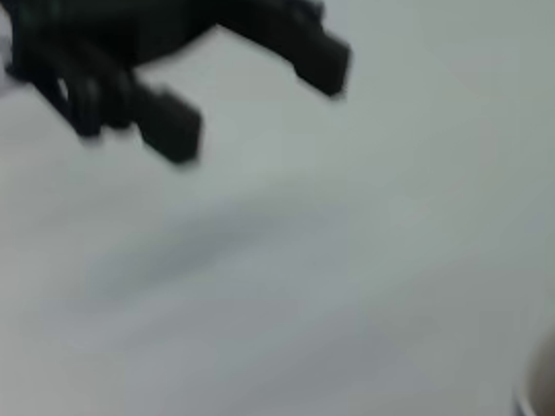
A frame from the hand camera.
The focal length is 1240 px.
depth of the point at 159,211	668 mm.
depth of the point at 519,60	719 mm.
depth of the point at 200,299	582 mm.
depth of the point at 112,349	566 mm.
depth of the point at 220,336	552 mm.
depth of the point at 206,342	552 mm.
